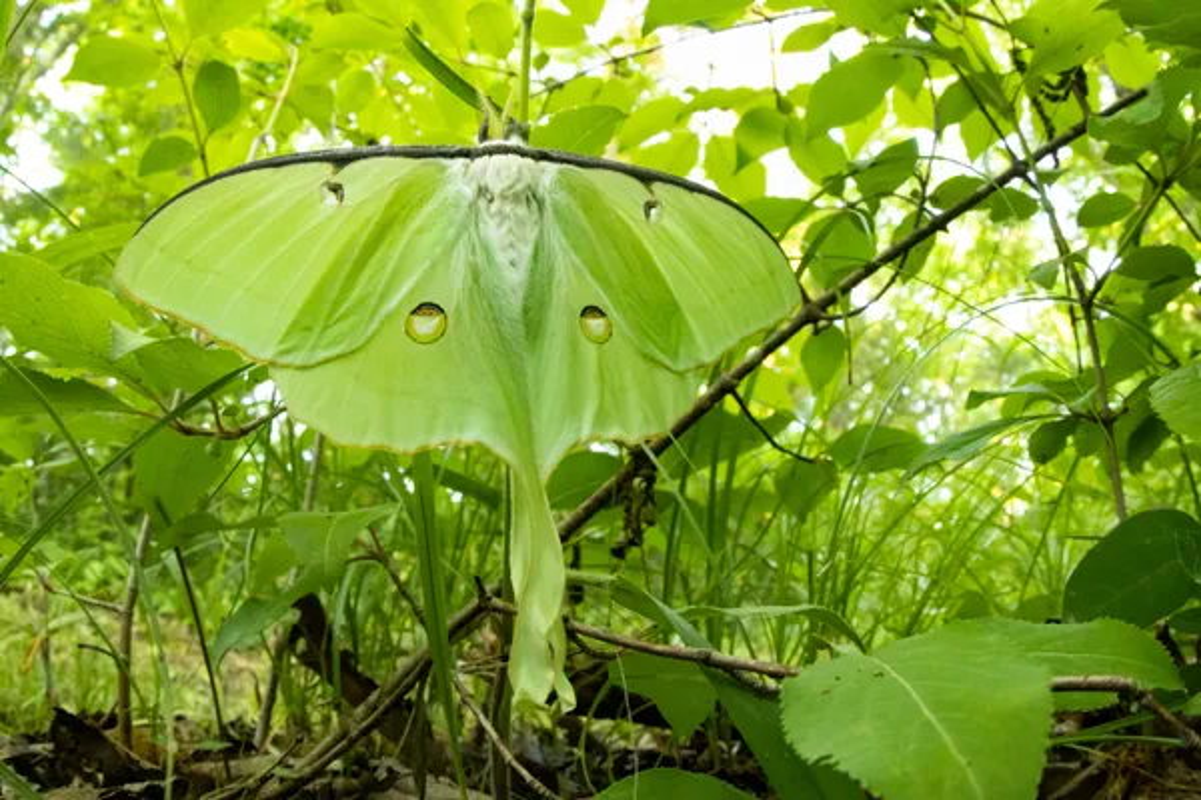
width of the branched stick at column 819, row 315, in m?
0.004 m
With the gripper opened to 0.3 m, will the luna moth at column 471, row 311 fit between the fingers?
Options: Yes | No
Yes
